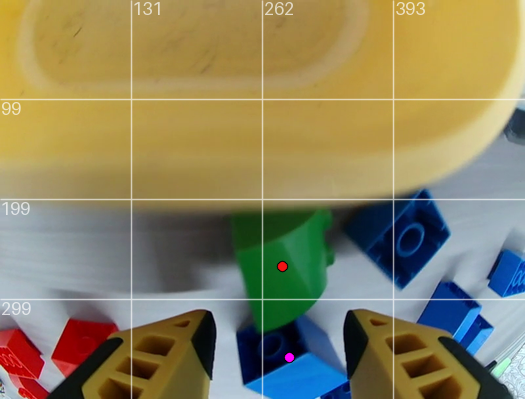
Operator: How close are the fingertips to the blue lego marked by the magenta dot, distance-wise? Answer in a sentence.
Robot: From the fingertips, the distance to the blue lego marked by the magenta dot comes to 1.4 cm.
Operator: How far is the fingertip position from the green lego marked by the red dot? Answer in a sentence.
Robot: Distance from the claw tips to the green lego marked by the red dot is estimated at 3.4 cm.
